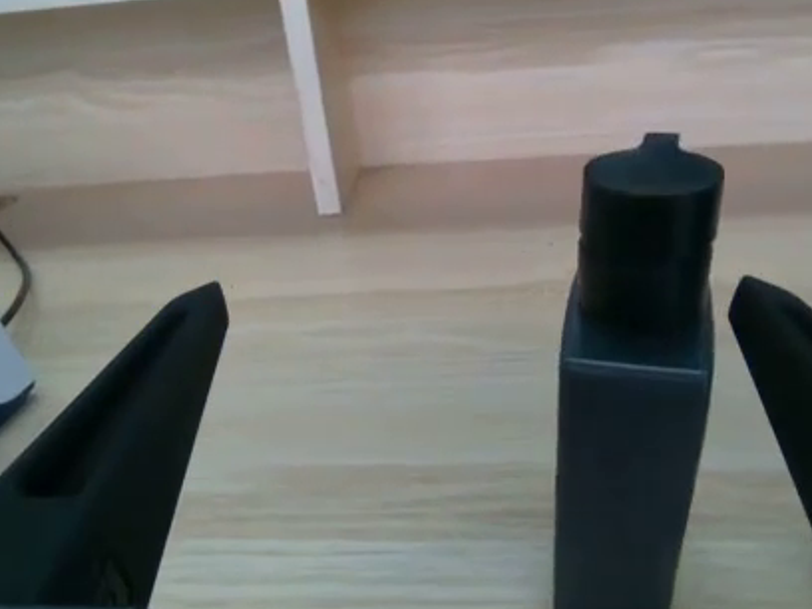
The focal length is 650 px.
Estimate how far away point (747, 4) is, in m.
0.464
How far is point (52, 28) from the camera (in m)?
0.518
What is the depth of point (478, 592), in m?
0.207
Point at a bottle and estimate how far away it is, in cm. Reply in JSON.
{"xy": [637, 466], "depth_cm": 15.4}
